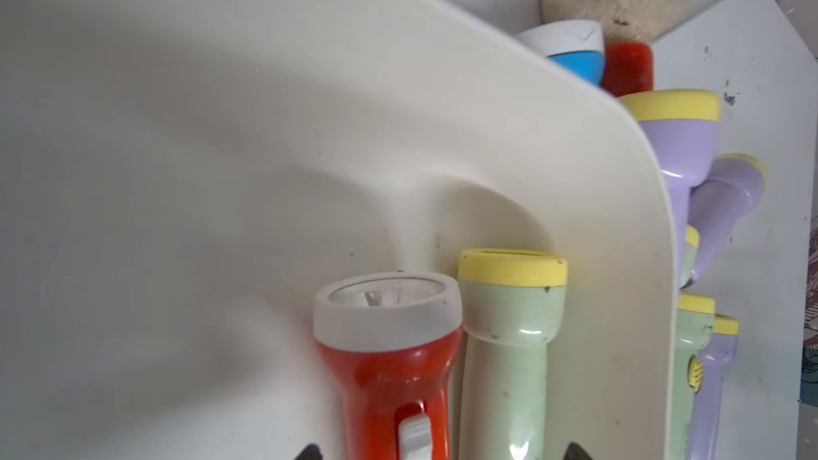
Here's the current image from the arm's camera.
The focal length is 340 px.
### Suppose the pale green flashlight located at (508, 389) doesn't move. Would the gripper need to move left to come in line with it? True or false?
false

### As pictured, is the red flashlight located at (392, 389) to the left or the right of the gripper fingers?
left

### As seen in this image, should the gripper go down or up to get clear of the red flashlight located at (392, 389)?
down

